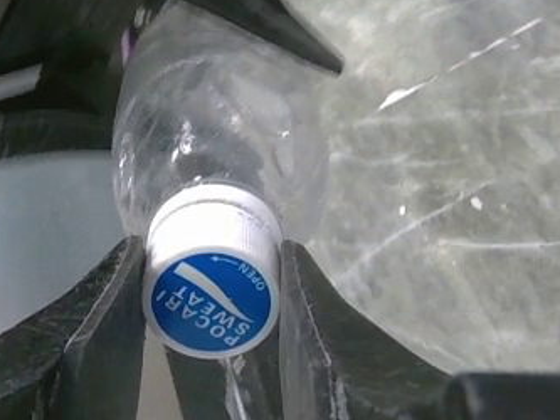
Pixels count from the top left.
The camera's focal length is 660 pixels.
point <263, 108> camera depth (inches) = 7.2
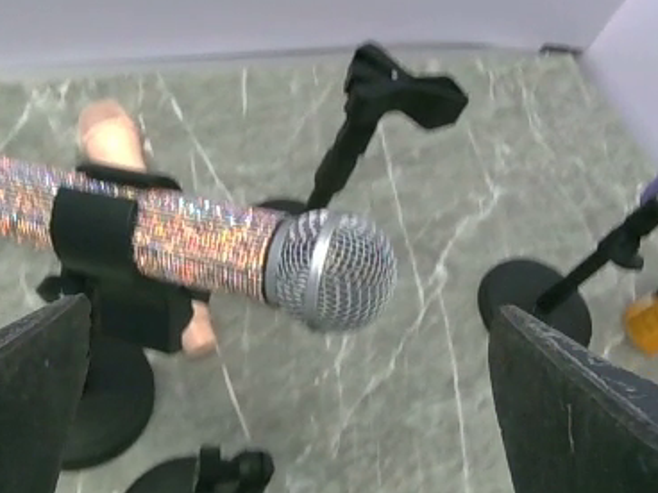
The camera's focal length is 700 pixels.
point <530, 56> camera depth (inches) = 35.9
